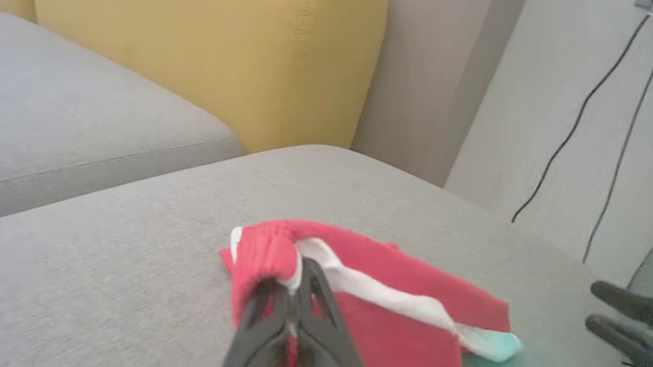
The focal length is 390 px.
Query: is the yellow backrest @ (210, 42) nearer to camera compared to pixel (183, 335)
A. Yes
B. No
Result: B
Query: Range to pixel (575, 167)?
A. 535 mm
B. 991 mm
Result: B
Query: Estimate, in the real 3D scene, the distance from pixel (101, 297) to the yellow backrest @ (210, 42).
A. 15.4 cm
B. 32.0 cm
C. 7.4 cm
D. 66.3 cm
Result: D
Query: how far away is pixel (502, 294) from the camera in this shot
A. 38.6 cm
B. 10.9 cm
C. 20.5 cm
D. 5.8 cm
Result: A
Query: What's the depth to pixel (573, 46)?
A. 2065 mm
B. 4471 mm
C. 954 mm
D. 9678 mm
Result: C
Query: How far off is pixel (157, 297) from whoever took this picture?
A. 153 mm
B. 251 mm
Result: B
